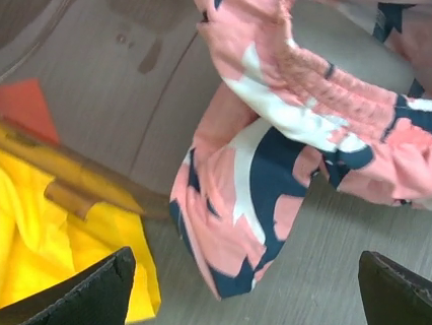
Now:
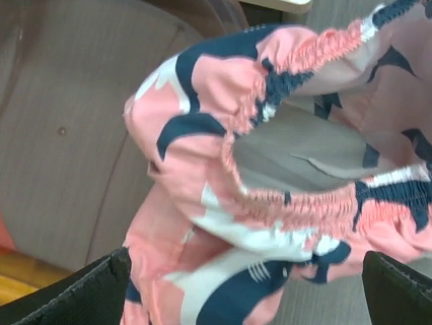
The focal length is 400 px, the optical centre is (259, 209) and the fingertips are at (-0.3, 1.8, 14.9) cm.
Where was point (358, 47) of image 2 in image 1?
out of view
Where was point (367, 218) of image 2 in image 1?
[398, 136]
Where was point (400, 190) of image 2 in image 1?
out of view
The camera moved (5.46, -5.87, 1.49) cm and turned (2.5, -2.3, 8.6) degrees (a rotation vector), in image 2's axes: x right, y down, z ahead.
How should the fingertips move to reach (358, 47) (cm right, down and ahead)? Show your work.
In image 1: out of view, so can't triangulate
Depth by eye: about 15.4 cm
Right of the camera = (x - centre x) * depth / focal length = (358 - 259) * 15.4 / 400 = 3.8 cm
Down from the camera = (y - centre y) * depth / focal length = (47 - 209) * 15.4 / 400 = -6.2 cm
From the fingertips = (right, down, depth) - fingertips = (3.8, -6.2, 15.4) - (-0.3, 1.8, 14.9) = (4.1, -8.0, 0.5) cm
If I closed now, would that point be between the fingertips? no
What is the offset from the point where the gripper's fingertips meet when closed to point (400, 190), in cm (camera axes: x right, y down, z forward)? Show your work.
In image 1: out of view, so can't triangulate
Depth by eye: about 22.7 cm
Right of the camera = (x - centre x) * depth / focal length = (400 - 259) * 22.7 / 400 = 8.0 cm
Down from the camera = (y - centre y) * depth / focal length = (190 - 209) * 22.7 / 400 = -1.1 cm
From the fingertips = (right, down, depth) - fingertips = (8.0, -1.1, 22.7) - (-0.3, 1.8, 14.9) = (8.3, -2.9, 7.8) cm
If I closed now, would that point be between the fingertips? no
